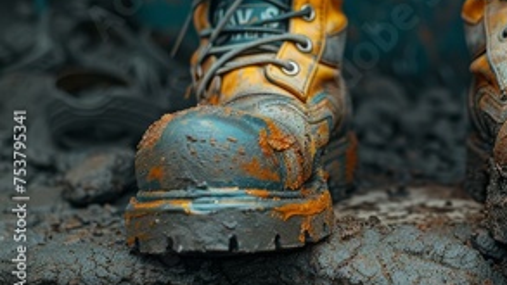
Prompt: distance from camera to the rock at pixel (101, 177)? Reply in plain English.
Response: Measured from the camera, the rock at pixel (101, 177) is 1033mm away.

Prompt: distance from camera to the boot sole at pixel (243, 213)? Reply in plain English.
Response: Measured from the camera, the boot sole at pixel (243, 213) is 871mm away.

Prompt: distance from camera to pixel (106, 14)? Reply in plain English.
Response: Measured from the camera, pixel (106, 14) is 1325mm away.

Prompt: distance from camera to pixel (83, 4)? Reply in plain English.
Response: Measured from the camera, pixel (83, 4) is 1328mm away.

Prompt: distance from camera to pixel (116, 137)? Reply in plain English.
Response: Measured from the camera, pixel (116, 137) is 1188mm away.

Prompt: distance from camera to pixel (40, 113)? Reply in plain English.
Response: Measured from the camera, pixel (40, 113) is 1184mm away.

